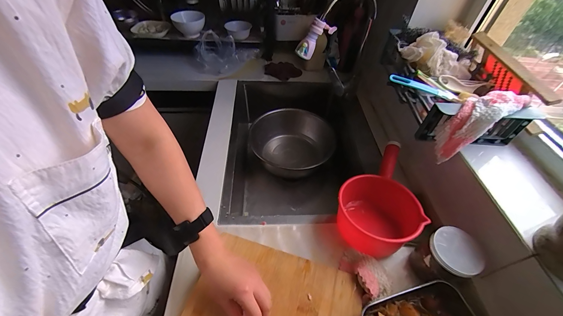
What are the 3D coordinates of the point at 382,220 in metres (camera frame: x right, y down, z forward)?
(0.241, 0.150, 0.578)

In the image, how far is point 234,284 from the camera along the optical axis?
36.2cm

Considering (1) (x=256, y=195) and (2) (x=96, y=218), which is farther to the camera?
(1) (x=256, y=195)

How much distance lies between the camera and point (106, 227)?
0.252 m

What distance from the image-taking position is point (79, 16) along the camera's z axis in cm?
18.8

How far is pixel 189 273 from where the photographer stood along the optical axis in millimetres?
470

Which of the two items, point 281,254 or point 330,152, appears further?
point 330,152

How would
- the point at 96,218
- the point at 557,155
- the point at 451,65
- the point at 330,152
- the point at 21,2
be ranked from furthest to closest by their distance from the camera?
the point at 330,152 > the point at 451,65 > the point at 557,155 > the point at 96,218 > the point at 21,2

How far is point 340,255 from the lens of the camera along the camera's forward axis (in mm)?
508

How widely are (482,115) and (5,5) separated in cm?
58.7

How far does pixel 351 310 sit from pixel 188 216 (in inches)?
12.93

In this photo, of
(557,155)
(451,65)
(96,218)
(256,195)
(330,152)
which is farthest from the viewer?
(330,152)

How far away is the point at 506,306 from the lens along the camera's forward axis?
1.406ft

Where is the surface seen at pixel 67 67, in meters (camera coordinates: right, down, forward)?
(-0.163, -0.069, 0.185)

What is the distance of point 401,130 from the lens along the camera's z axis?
818 millimetres

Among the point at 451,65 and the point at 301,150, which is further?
the point at 301,150

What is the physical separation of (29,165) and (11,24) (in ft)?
0.311

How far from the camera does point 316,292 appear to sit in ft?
1.463

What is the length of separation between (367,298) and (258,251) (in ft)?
0.715

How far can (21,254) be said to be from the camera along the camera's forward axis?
0.576 feet

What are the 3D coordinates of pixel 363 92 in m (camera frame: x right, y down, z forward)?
(0.307, -0.245, 0.910)

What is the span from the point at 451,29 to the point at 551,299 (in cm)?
62.3

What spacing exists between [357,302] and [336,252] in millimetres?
98
